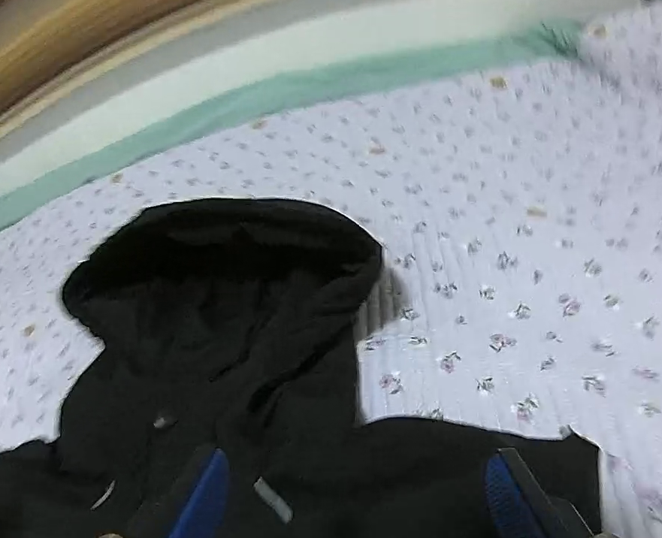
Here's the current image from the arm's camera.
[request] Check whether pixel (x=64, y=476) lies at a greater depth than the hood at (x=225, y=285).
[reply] no
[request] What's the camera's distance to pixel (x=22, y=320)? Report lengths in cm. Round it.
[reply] 49 centimetres
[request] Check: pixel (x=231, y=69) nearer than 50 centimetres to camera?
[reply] no
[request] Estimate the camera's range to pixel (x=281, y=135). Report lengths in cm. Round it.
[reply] 61 centimetres
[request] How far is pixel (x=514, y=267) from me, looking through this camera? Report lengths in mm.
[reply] 332 millimetres
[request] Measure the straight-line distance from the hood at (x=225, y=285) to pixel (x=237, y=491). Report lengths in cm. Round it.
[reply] 18 centimetres
